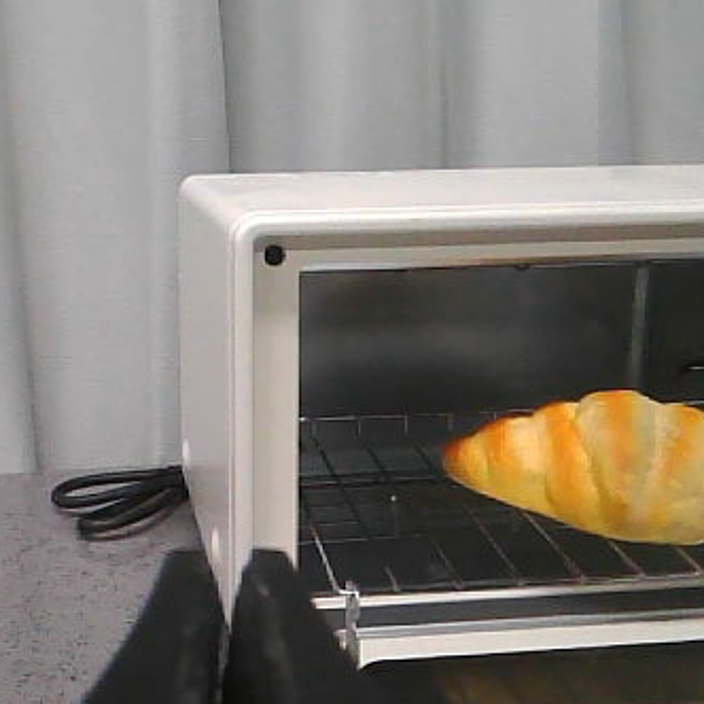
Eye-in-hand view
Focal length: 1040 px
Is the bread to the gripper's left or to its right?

For the bread, it's right.

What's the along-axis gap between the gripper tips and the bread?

Approx. 25.5 centimetres.

